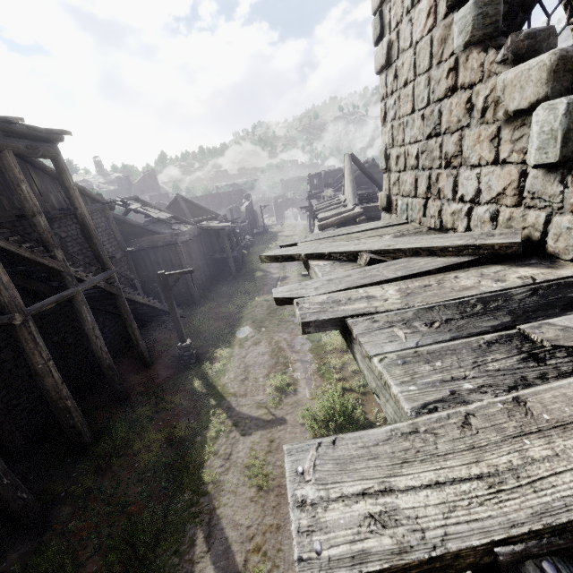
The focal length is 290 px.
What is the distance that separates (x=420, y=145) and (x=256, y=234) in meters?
44.5

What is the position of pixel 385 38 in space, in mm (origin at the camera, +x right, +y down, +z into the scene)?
(1601, -4021, 4637)

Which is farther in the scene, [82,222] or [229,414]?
[82,222]

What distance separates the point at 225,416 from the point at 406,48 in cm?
1072

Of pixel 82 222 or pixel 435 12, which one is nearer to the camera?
pixel 435 12

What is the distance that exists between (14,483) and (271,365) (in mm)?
8383

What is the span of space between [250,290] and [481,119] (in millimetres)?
20567

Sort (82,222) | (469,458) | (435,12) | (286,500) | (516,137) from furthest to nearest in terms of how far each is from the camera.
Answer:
1. (82,222)
2. (286,500)
3. (435,12)
4. (516,137)
5. (469,458)

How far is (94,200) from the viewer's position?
15.9 meters

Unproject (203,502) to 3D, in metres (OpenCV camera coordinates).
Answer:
(-2.09, 5.44, 7.21)

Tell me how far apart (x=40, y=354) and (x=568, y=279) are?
466 inches

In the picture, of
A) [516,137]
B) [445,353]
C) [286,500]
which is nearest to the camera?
[445,353]

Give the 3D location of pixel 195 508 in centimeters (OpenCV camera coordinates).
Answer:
(-226, 552, 714)

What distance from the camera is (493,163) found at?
3.05 metres

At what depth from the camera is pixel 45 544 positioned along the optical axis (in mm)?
6977

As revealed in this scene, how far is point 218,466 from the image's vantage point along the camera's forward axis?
321 inches

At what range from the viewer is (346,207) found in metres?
19.0

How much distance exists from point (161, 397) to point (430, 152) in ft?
40.9

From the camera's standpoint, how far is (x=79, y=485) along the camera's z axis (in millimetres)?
8453

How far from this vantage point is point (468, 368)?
150 cm

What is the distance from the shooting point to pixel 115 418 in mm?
11133

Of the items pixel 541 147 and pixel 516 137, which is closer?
pixel 541 147

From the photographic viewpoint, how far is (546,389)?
1.23 metres
